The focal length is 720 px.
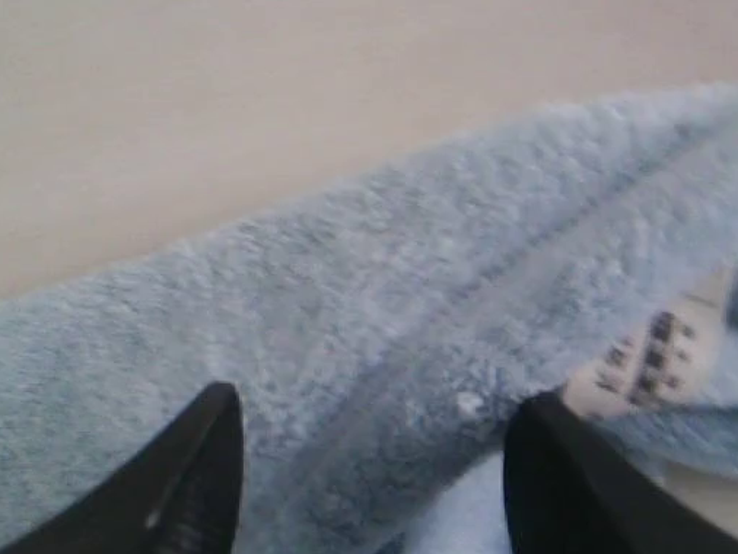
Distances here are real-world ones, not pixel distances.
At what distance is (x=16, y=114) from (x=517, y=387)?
17.8cm

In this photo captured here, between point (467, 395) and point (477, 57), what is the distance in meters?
0.087

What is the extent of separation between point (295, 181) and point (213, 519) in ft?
0.329

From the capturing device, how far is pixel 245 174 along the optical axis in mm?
190

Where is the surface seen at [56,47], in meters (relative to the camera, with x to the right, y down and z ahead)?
(-0.095, -0.070, 0.220)

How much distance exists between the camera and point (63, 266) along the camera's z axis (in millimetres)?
207

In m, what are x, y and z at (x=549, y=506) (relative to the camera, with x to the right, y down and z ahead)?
(0.024, 0.031, 0.099)

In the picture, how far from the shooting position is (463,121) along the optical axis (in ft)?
0.558

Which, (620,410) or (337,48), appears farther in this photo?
(337,48)

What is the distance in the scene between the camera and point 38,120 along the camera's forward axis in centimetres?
21.8

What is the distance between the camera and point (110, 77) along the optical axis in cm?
21.1

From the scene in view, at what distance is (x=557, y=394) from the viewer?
0.129m

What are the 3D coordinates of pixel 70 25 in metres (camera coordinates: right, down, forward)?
(-0.091, -0.077, 0.219)

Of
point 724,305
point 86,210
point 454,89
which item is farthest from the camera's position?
point 86,210

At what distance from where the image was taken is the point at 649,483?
8.9cm

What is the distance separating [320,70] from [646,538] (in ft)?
0.469

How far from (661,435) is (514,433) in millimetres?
35

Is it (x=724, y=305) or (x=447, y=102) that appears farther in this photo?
(x=447, y=102)

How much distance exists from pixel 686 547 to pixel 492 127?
11.2 centimetres

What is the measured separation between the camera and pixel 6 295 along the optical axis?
0.212 m

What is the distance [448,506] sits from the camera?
0.469ft

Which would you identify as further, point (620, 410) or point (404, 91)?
point (404, 91)

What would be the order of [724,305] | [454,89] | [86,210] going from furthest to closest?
[86,210] → [454,89] → [724,305]
